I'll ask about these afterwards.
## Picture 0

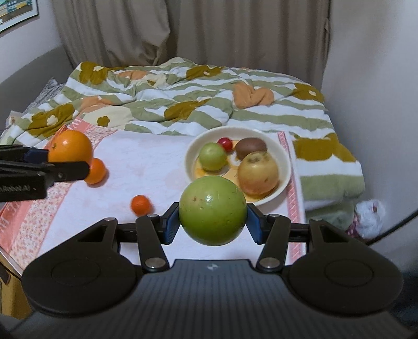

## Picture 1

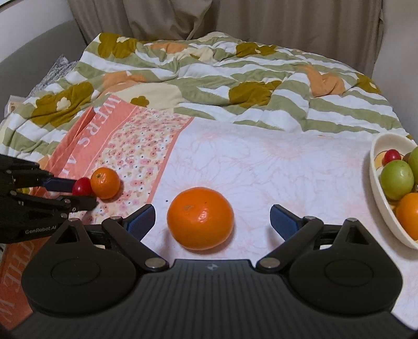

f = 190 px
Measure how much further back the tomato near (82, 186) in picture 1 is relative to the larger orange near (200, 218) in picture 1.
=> 0.041 m.
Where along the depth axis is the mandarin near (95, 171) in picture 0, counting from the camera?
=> 0.341 m.
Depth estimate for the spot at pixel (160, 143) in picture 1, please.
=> 0.261 m.
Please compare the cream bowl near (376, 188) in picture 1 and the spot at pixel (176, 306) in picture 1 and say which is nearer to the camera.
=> The spot at pixel (176, 306) in picture 1.
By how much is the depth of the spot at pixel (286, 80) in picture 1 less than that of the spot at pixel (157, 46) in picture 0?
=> 0.524 m.
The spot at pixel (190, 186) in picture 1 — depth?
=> 0.217 m.
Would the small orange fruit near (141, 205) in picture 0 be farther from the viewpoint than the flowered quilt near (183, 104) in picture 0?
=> Nope.
